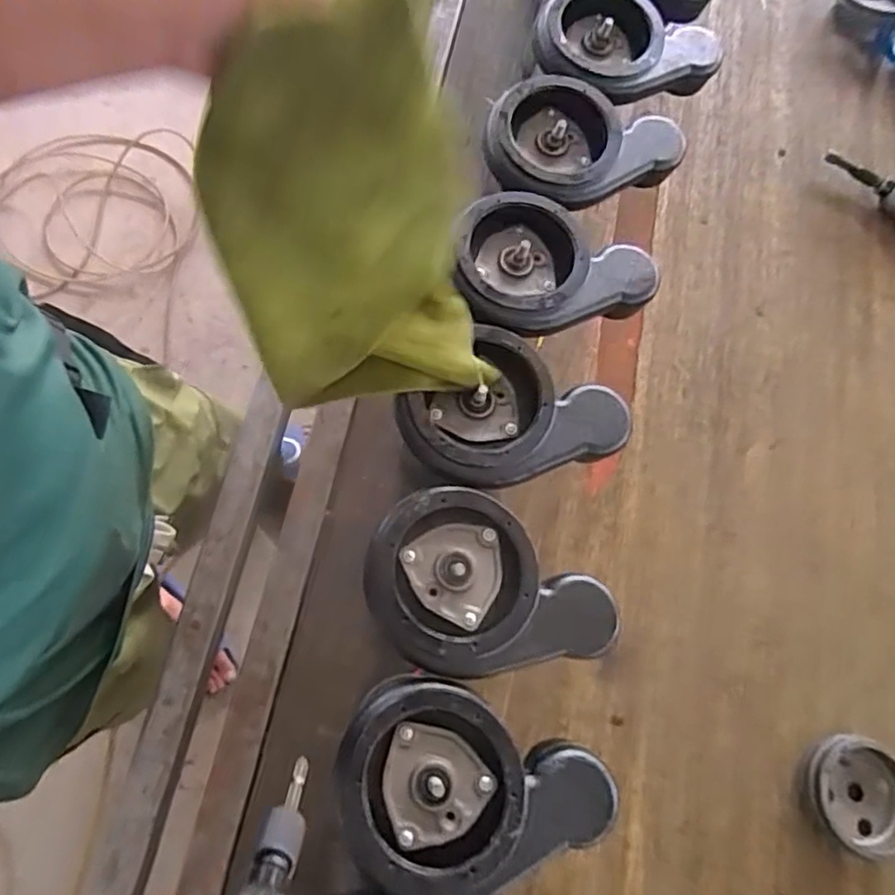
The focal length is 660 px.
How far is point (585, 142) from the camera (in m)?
0.56
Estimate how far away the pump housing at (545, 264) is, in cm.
53.3
